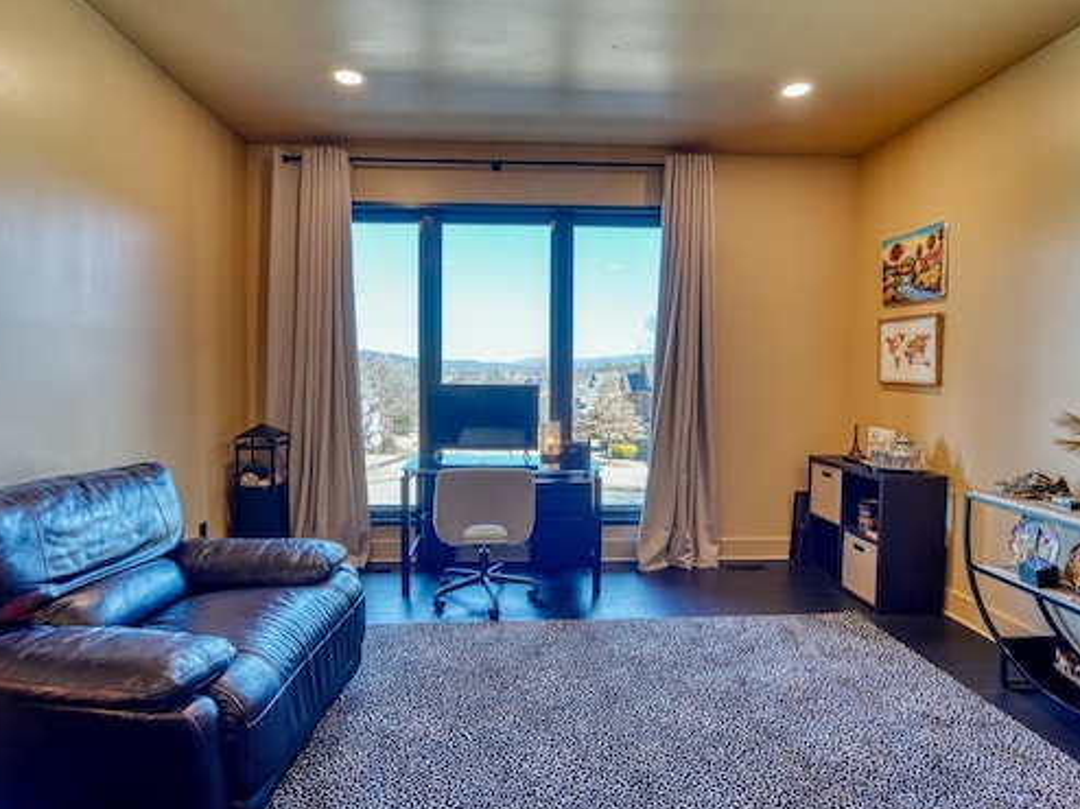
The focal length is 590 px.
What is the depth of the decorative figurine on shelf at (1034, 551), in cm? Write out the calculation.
Opposite edges: (1035, 518), (1035, 586)
Actual size ≈ 28.7 cm
Apparent size = 586 − 518 = 68 px
Depth = focal length × actual size ÷ apparent size = 590 × 28.7 ÷ 68 = 249.0 cm
